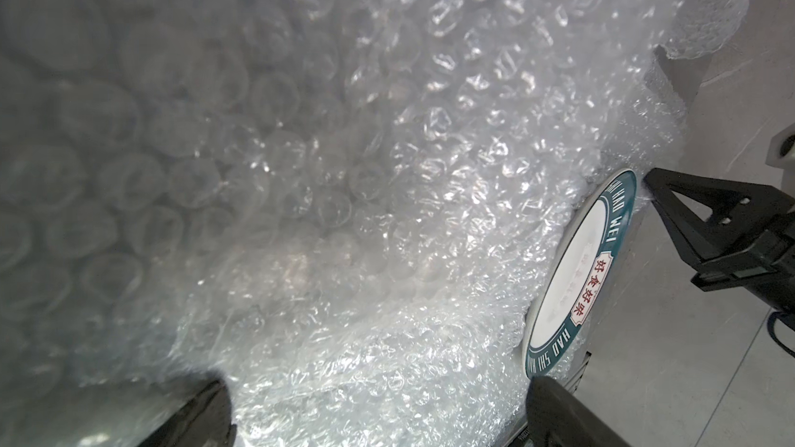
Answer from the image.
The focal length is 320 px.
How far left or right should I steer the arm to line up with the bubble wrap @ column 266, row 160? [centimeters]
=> left by 2.7 centimeters
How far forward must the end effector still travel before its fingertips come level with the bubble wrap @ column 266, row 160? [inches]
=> 0.4 inches
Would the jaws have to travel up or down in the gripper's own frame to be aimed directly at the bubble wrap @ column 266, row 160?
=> up
